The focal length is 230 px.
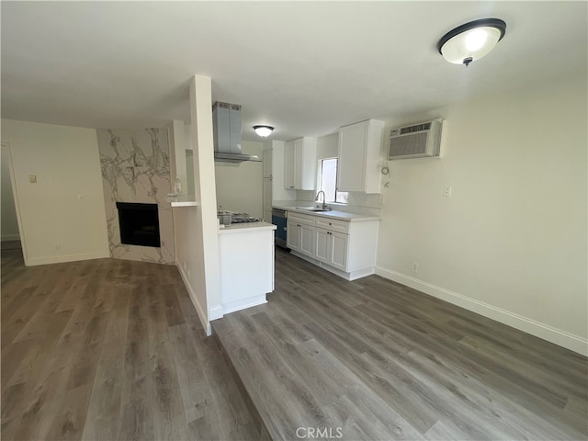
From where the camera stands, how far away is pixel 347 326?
230cm

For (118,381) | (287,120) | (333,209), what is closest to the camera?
(118,381)

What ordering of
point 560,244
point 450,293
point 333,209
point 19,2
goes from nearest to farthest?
point 19,2 → point 560,244 → point 450,293 → point 333,209

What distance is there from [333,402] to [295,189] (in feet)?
14.0

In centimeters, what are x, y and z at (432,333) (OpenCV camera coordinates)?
(131, 106, 222)

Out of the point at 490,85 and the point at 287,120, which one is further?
the point at 287,120

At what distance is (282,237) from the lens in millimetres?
4809

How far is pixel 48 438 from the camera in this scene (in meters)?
1.34

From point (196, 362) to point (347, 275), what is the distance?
7.36 ft

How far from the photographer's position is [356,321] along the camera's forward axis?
2.40 meters

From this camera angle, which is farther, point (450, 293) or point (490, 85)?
point (450, 293)

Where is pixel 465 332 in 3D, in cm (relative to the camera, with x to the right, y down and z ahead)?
(163, 107, 224)

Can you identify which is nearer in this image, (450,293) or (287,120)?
(450,293)

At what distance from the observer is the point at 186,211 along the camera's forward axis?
291 centimetres

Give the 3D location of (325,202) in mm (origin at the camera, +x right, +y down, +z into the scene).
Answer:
(635, -359, 4703)

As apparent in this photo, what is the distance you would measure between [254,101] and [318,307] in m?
2.41

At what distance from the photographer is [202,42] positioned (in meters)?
1.53

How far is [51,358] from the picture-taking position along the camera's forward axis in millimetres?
1923

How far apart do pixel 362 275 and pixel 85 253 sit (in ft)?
16.1

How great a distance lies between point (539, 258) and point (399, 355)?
63.5 inches

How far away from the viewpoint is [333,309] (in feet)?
8.59

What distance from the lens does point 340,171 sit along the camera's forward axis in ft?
12.4

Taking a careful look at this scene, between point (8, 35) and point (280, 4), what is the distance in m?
1.73
